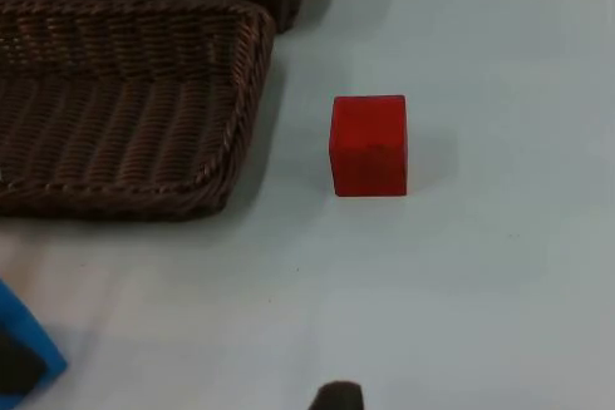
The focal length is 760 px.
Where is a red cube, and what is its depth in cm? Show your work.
Location: (369, 123)
Endpoints: (368, 97), (368, 196)
Size in pixels = 196 − 97 = 99 px
Actual size ≈ 6.6 cm
Depth = focal length × actual size ÷ size in pixels = 760 × 6.6 ÷ 99 = 50.7 cm
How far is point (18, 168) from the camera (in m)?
0.531
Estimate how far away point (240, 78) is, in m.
0.565
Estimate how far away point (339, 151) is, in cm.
48.4
